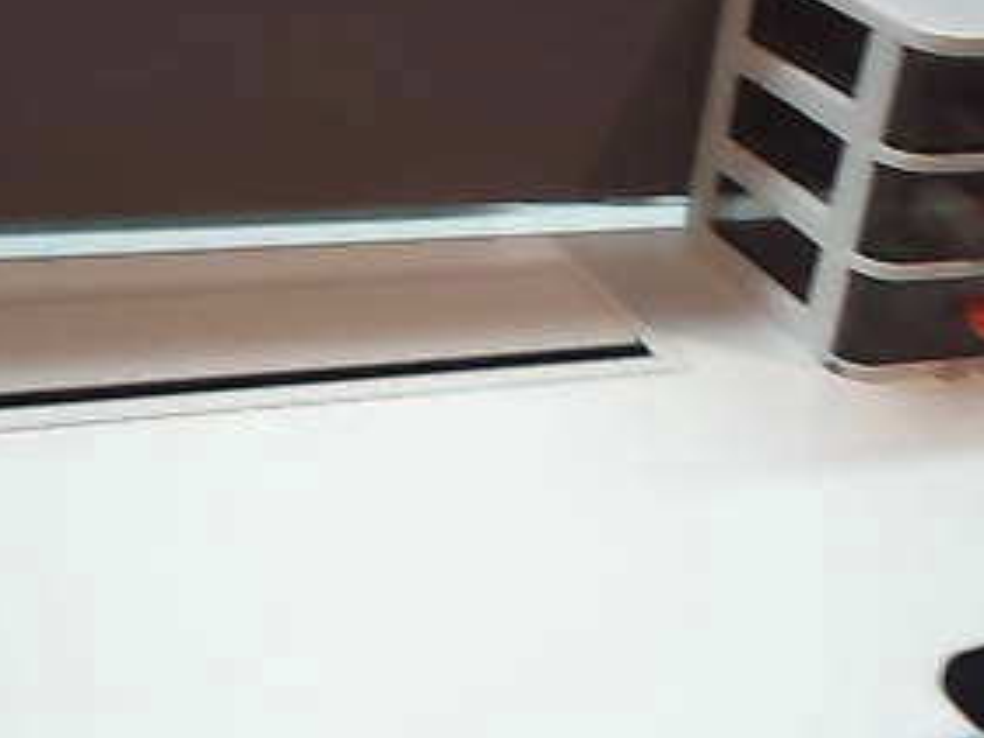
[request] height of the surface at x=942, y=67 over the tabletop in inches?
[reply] 5.5
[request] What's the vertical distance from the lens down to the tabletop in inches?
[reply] 12.0
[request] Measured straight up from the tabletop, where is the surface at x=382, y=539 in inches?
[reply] 0.0
